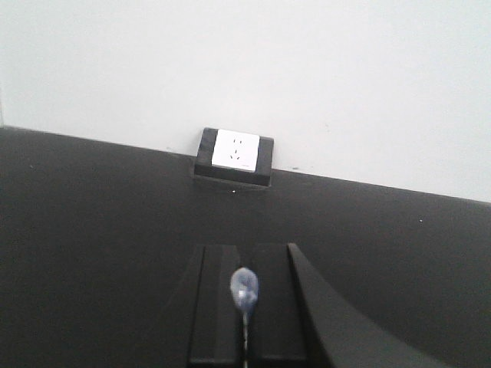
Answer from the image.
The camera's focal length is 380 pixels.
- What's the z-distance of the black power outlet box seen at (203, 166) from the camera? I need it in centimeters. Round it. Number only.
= 72
